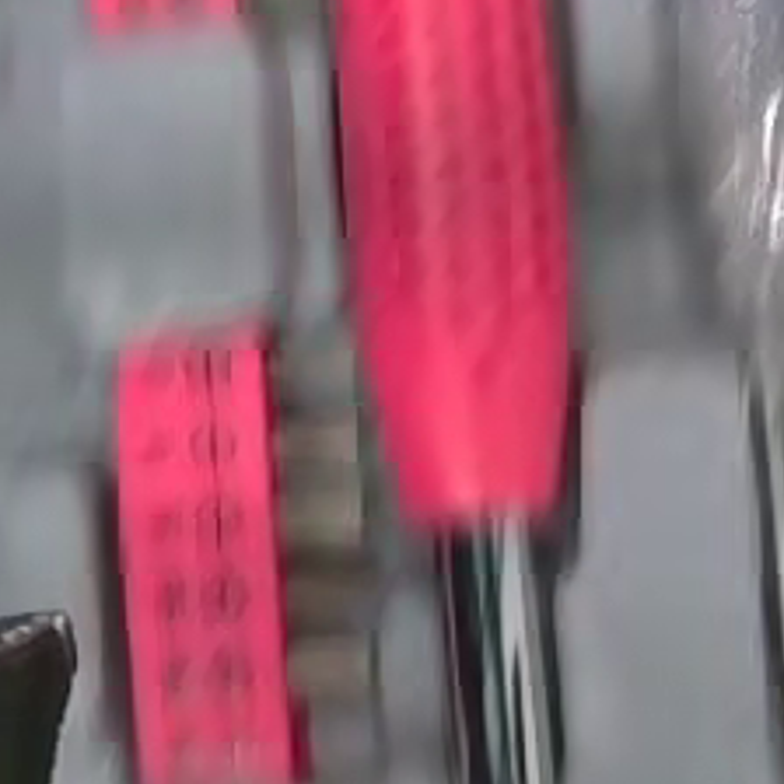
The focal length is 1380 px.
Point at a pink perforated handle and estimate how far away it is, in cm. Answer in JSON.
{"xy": [456, 204], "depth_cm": 13.3}
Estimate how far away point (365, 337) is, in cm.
13.8
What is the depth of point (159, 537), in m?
0.139
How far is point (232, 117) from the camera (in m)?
0.139
